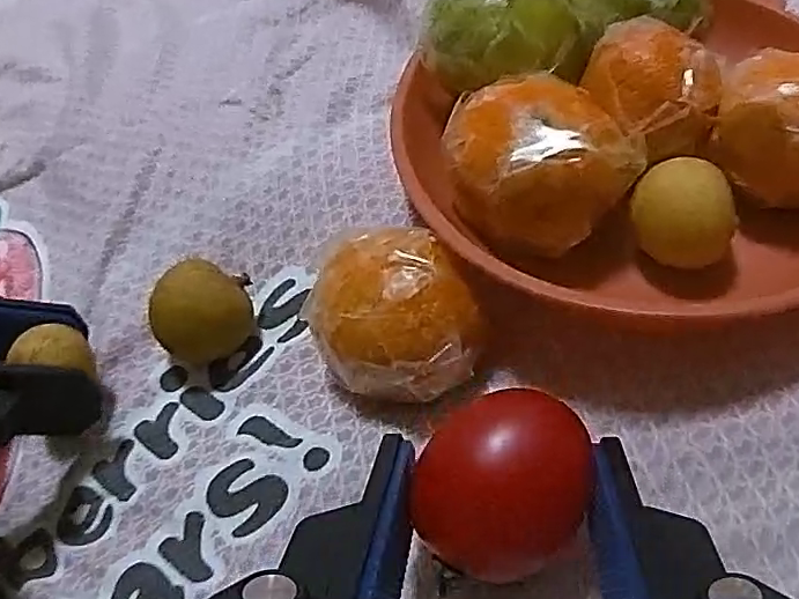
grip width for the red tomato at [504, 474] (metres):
0.03
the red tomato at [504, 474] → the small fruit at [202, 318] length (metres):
0.09
